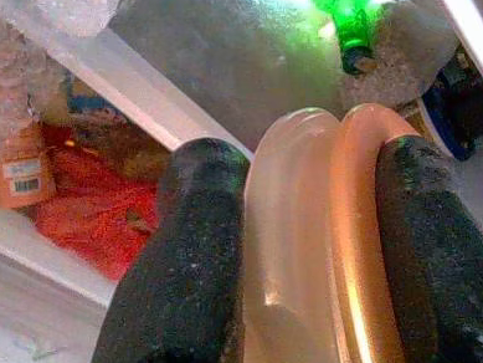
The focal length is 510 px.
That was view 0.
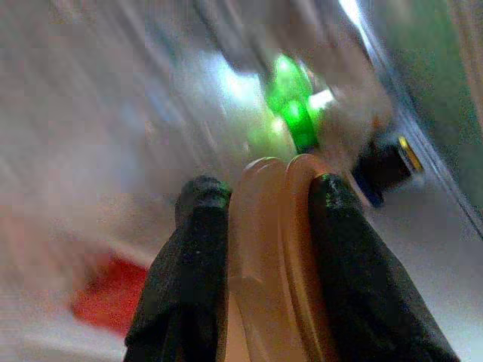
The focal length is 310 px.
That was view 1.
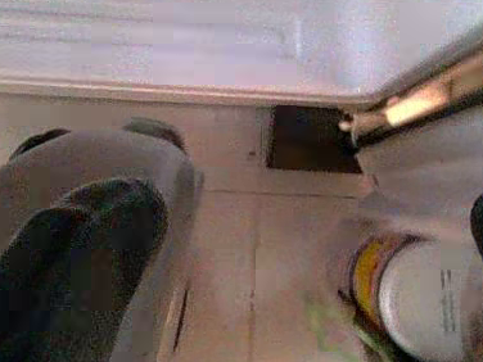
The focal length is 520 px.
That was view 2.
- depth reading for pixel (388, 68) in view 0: 0.488 metres.
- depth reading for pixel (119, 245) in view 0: 0.442 metres.
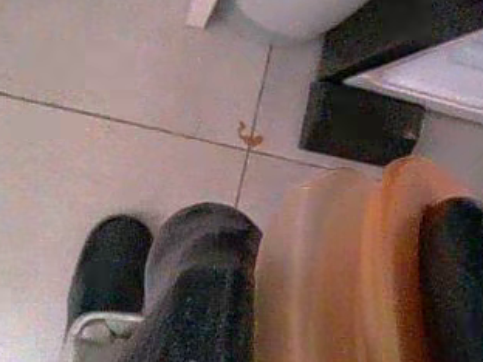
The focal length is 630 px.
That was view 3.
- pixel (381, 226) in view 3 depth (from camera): 0.082 metres.
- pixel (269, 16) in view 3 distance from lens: 0.567 metres.
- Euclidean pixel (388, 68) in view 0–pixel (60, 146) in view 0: 0.321 metres.
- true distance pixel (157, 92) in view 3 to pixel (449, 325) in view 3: 0.587 metres.
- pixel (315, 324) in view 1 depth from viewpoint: 0.060 metres.
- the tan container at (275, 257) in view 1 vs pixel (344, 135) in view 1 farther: Pixel (344, 135) in view 1.
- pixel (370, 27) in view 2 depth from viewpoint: 0.414 metres.
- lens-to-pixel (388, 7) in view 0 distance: 0.492 metres.
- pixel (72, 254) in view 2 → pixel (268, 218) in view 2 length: 0.484 metres.
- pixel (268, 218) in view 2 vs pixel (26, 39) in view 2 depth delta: 0.100 metres.
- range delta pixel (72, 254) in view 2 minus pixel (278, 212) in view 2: -0.479 metres.
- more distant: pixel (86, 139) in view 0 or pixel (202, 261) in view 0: Pixel (86, 139) in view 0.
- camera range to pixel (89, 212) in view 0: 0.445 metres.
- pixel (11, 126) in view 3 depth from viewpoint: 0.613 metres.
